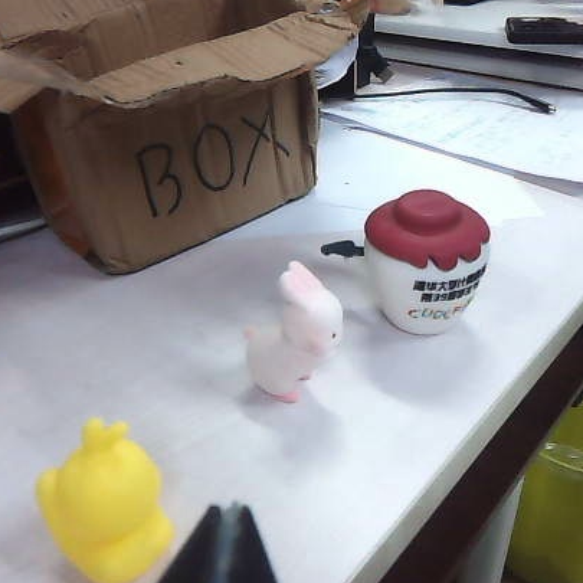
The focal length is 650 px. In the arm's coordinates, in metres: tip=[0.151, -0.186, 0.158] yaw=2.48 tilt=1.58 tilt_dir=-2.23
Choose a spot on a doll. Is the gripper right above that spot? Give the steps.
Doll: pixel (295, 337)
Going straight down, the gripper lands: below the image
Error right in the image ≈ 0.002 m
Error up in the image ≈ 0.180 m
Image right, in the arm's axes = (cos(yaw), sin(yaw)) = (cos(2.48), sin(2.48)) = (-0.789, 0.614)
Image up, in the arm's axes = (-sin(yaw), cos(yaw)) = (-0.614, -0.789)
Move = error right × image right + error up × image up = 0.002 × (-0.789, 0.614) + 0.180 × (-0.614, -0.789) = (-0.112, -0.141) m
New position = tip + move = (0.151, -0.186) + (-0.112, -0.141) = (0.039, -0.327) m
Distance to move = √((-0.112)² + (-0.141)²) = 0.180 m
Lined up (within 0.02 m)? 0.180 ≥ 0.02, so no
